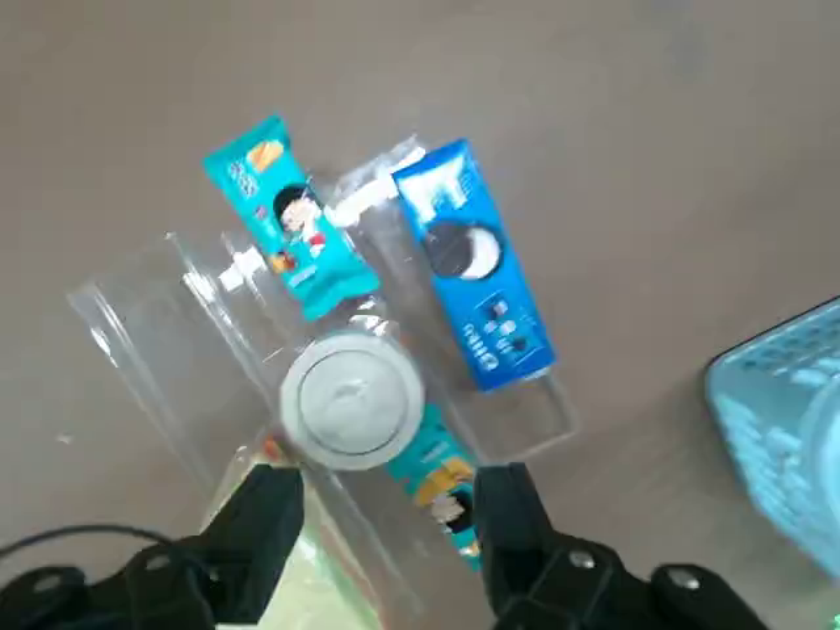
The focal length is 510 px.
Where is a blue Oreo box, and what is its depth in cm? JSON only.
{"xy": [450, 210], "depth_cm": 35.5}
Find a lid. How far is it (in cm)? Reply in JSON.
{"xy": [351, 393], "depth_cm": 27.8}
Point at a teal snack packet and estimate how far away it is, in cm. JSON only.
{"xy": [257, 173], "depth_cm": 30.9}
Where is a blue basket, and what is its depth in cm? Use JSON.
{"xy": [775, 387], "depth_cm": 36.4}
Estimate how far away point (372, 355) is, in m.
0.276
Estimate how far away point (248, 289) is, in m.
0.439
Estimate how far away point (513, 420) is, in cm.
46.5
